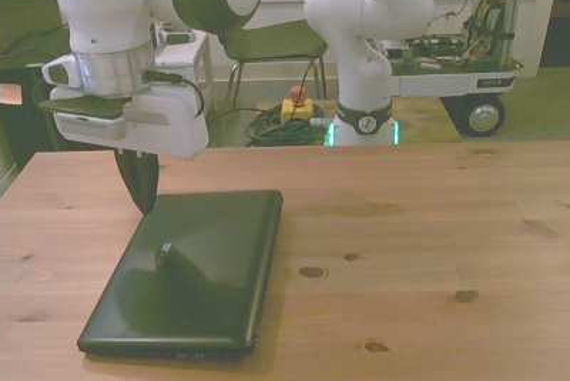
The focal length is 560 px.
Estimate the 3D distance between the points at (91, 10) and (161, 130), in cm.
14.5
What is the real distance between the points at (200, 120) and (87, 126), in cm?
14.9
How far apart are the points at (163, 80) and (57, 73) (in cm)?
12.5
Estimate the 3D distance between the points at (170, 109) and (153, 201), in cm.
16.7
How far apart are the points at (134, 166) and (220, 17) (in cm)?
22.1
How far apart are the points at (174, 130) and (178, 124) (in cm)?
1.1
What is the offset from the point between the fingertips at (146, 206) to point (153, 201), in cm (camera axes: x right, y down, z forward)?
1.0, -0.6, -0.2
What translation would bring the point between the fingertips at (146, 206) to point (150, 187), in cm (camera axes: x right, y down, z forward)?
1.1, -2.4, -2.2
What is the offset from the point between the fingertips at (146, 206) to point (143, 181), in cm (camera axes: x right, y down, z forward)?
0.6, -3.2, -3.8
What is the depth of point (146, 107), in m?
0.628
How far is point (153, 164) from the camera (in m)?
0.704
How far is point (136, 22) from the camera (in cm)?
59.3
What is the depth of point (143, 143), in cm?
65.7
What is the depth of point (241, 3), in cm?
58.1
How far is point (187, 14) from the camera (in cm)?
58.6
